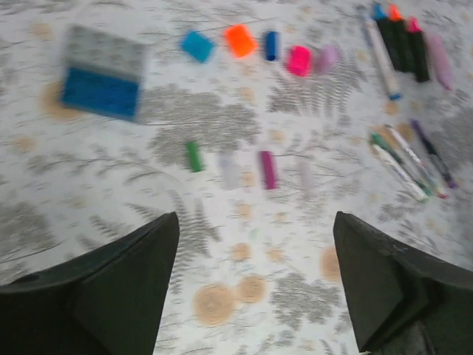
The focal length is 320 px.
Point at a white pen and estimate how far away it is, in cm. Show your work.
Position in the image: (416, 191)
Opposite edges: (372, 144), (425, 201)
Apparent size = √((425 - 372)² + (201 - 144)²) = 78 px
True size ≈ 10.6 cm
Distance from the camera = focal length · true size / apparent size = 320 · 10.6 / 78 = 43.5 cm
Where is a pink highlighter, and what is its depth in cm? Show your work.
Position in the image: (437, 53)
Opposite edges: (431, 33), (450, 89)
Apparent size = √((450 - 431)² + (89 - 33)²) = 59 px
True size ≈ 9.0 cm
Distance from the camera = focal length · true size / apparent size = 320 · 9.0 / 59 = 48.8 cm
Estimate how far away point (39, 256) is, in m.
0.266
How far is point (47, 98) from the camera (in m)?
0.286
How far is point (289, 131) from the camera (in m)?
0.372
